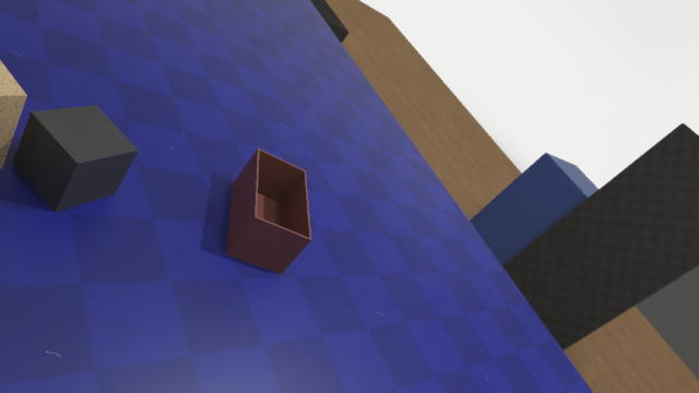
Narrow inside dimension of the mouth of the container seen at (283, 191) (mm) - 42 mm
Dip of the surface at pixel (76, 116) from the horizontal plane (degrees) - 0°
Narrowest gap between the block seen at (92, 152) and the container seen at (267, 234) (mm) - 81 mm
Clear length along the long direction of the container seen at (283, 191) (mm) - 78 mm
